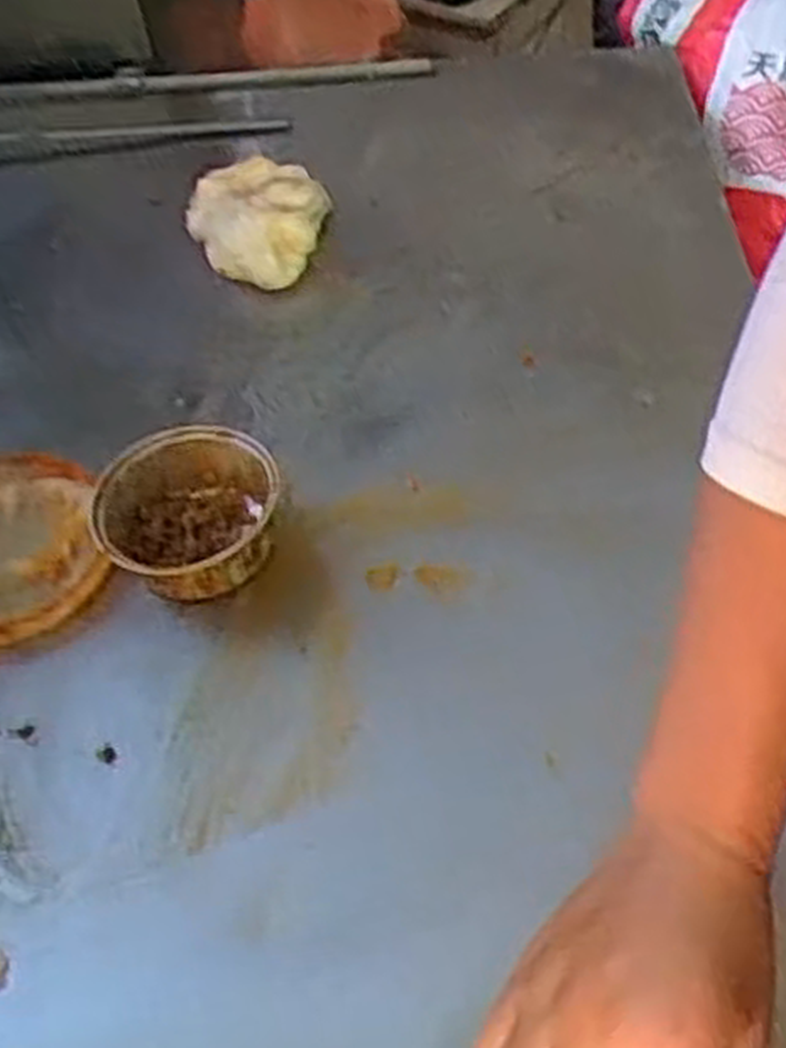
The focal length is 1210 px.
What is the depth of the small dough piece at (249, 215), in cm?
70.9
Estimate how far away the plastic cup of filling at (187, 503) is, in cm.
55.5
